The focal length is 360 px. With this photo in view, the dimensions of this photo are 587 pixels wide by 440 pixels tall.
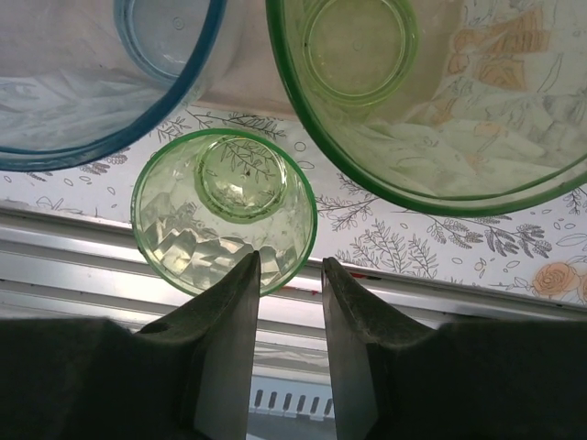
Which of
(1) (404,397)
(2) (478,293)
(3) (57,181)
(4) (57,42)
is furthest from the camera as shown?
(2) (478,293)

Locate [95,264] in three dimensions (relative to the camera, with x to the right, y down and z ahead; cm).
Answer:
(-13.0, 3.0, 23.4)

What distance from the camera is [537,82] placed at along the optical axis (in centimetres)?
20.2

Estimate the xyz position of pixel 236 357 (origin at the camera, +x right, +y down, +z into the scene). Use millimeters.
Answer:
(-14, 34, 88)

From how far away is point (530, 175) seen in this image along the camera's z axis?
0.073 metres

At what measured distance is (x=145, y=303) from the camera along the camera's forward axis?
24.7cm

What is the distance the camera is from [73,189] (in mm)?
215

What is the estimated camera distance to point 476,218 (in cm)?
23.2

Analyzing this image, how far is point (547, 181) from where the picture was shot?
0.241 feet

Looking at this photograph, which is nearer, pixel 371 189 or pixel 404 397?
pixel 404 397

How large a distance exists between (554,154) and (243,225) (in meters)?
0.133

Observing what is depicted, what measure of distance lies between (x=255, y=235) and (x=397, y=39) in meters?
0.125

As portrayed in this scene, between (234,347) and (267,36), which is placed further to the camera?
(267,36)

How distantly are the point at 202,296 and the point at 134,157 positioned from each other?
5.57 inches

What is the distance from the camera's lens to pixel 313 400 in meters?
0.281

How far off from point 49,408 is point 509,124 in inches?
9.58

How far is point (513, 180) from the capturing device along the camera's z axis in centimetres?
7.4

